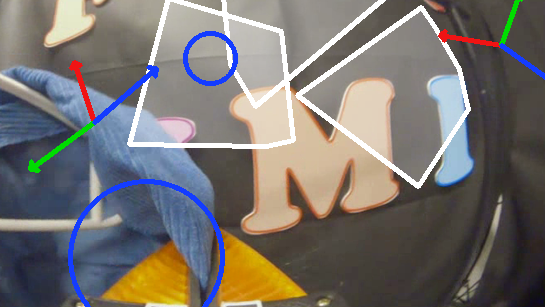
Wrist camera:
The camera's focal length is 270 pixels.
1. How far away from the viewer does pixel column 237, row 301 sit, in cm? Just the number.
8.0
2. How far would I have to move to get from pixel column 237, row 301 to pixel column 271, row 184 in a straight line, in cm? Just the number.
40.6
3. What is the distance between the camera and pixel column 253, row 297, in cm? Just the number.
8.4
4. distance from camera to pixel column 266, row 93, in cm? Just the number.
47.6
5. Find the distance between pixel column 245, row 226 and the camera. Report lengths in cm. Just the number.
48.5
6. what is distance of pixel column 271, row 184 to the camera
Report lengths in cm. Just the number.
48.6
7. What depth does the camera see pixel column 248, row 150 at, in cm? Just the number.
48.3
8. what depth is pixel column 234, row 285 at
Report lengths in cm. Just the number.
9.1
